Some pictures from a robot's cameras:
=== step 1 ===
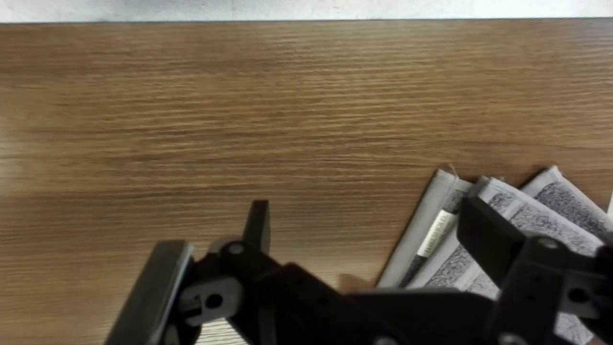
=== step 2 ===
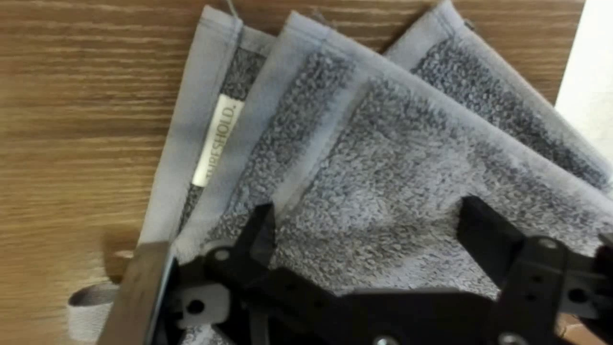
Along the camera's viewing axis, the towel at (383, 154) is one hundred forty-nine millimetres out.
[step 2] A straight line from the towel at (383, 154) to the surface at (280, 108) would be forty-seven millimetres long.
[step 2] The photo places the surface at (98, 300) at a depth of one hundred eighty-two millimetres.
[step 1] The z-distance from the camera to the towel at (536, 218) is two hundred eighty millimetres.
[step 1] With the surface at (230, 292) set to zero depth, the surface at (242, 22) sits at one hundred thirteen millimetres.
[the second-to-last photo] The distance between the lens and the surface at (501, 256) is one hundred twenty-nine millimetres.
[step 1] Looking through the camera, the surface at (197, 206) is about two hundred fifty-eight millimetres away.
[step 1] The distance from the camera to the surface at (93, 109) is two hundred thirty-one millimetres.
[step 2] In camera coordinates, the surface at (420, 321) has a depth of eighty-five millimetres.
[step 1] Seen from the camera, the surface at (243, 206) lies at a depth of two hundred sixty-two millimetres.
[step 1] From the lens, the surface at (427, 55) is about two hundred forty-two millimetres away.
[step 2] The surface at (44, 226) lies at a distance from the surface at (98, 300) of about forty-eight millimetres.
